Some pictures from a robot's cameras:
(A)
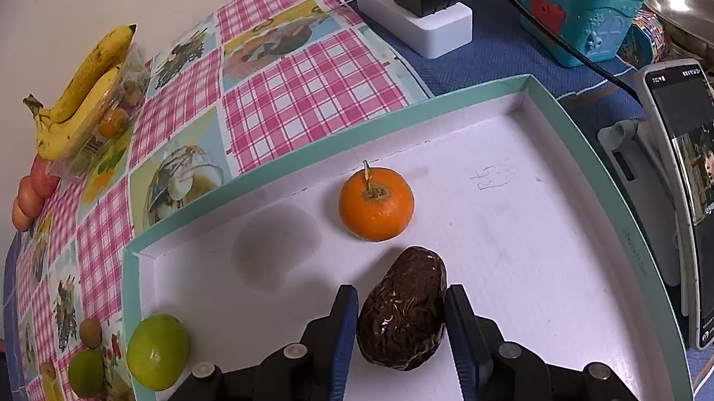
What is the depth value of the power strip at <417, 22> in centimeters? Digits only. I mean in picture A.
18

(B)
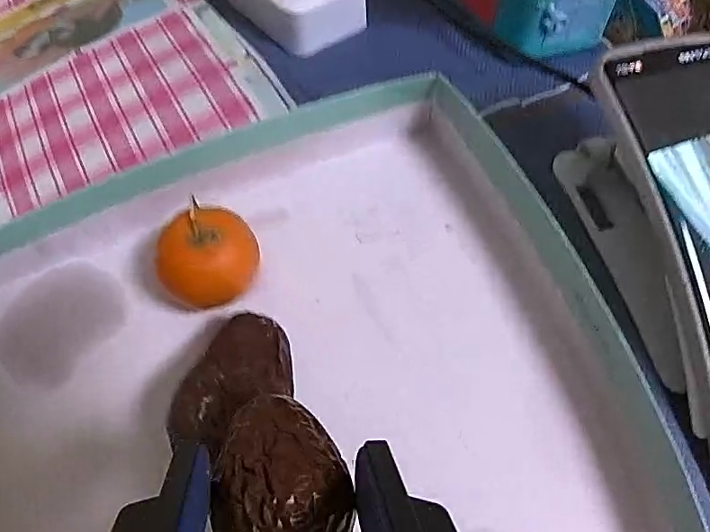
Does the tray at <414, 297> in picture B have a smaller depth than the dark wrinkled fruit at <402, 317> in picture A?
nope

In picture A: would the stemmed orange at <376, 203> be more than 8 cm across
nope

